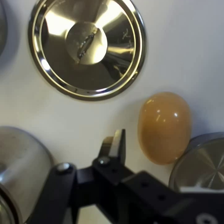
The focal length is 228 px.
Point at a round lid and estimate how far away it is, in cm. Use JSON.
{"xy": [87, 46], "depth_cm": 19.4}
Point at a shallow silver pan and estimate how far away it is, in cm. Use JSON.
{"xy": [218, 164], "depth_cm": 20.3}
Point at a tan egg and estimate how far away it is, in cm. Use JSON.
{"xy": [164, 127], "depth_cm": 17.3}
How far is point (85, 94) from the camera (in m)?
0.208
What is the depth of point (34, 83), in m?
0.211
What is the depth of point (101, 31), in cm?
18.9
